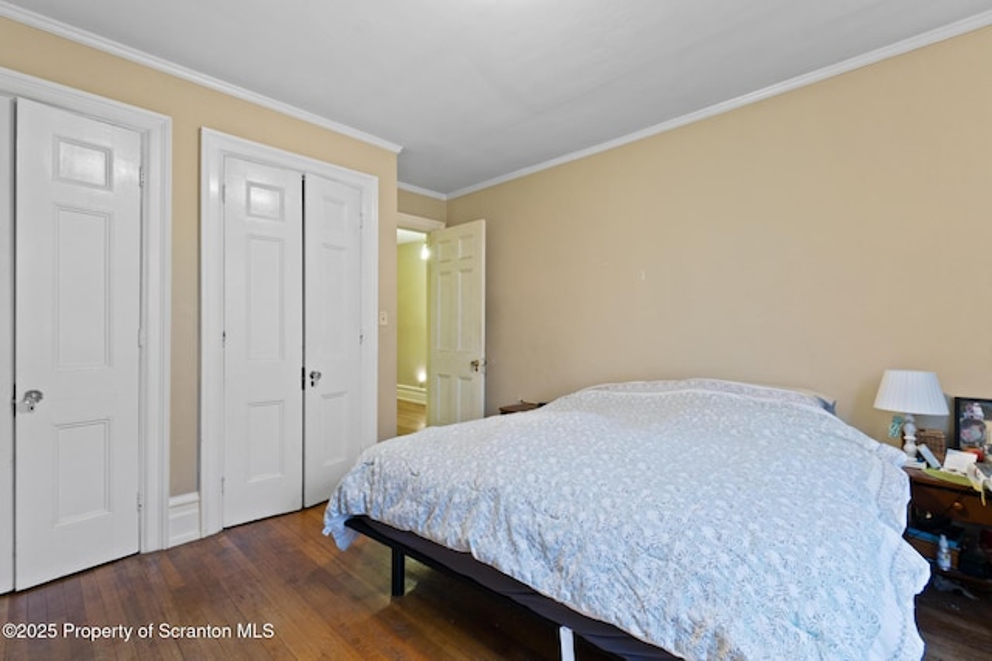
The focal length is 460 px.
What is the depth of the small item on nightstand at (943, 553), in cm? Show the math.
Edges: (943, 534), (944, 571)
Real size ≈ 16.6 cm
Size in the image = √((944 - 943)² + (571 - 534)²) = 37 px
Depth = focal length · real size / size in the image = 460 · 16.6 / 37 = 206.4 cm
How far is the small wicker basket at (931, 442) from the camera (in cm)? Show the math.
Edges: (939, 429), (939, 461)
Real size ≈ 14.5 cm
Size in the image = 461 - 429 = 32 px
Depth = focal length · real size / size in the image = 460 · 14.5 / 32 = 208.4 cm
